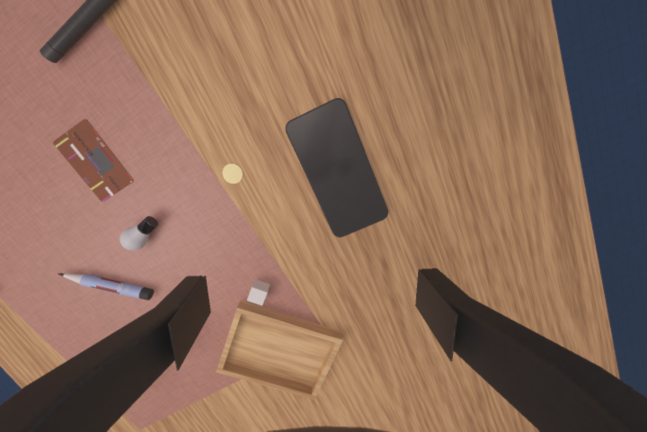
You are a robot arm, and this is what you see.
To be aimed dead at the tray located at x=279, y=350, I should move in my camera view down.
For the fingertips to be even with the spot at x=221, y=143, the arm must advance 23 centimetres.
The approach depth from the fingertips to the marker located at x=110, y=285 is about 22 centimetres.
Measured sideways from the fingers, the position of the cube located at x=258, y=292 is 7 centimetres left.
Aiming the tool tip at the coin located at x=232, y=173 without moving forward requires 10 centimetres left and 3 centimetres up.
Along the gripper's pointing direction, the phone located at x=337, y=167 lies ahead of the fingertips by 21 centimetres.
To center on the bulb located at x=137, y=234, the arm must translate left.
